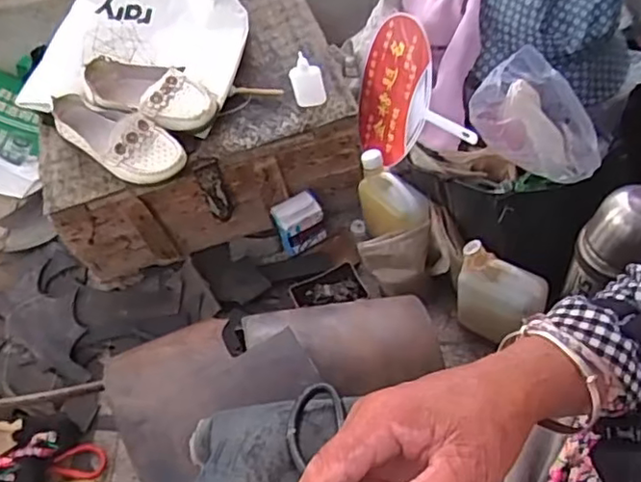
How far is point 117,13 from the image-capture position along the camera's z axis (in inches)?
37.89

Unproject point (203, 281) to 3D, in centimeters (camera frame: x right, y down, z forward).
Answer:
(-18.8, 6.4, 99.9)

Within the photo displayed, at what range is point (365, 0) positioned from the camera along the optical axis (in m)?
1.094

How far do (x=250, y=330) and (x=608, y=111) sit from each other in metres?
0.551

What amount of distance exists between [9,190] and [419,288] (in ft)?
2.663

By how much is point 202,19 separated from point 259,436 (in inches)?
26.16

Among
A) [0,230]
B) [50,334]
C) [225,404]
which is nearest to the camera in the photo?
[225,404]

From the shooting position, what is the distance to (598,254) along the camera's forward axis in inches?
27.49

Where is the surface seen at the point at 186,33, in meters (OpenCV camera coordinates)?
(-0.203, -0.313, 0.938)

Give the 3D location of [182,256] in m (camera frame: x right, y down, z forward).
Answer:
(-0.230, 0.026, 1.032)

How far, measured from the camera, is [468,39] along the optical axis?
80.9cm

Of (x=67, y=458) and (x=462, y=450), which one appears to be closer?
(x=462, y=450)

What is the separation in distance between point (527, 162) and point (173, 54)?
1.800 ft

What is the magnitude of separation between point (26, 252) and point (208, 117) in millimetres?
487

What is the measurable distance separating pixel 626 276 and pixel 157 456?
540 millimetres

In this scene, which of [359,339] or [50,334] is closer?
[359,339]

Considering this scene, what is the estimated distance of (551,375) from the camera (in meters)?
0.309

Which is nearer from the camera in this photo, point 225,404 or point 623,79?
point 225,404

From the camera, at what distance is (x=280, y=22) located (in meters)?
0.959

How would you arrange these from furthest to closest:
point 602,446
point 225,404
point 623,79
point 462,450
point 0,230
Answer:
point 0,230
point 623,79
point 225,404
point 602,446
point 462,450

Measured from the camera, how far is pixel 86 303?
102.6cm

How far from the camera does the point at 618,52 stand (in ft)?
2.704

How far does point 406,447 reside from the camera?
279 millimetres
